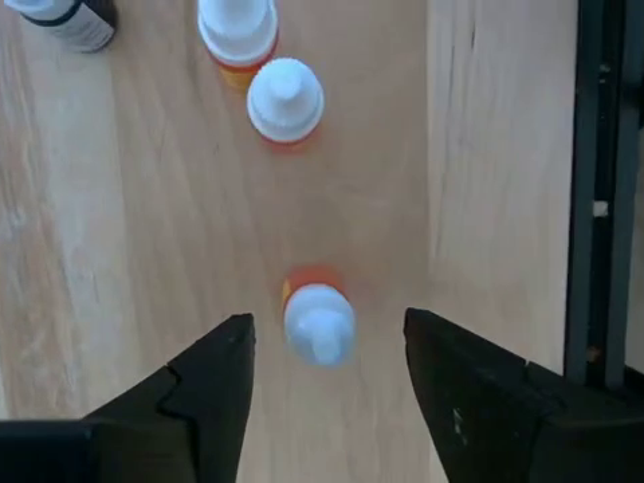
* **end effector tip to the orange-bodied bottle at (318, 319) distance:** 1.2 cm.
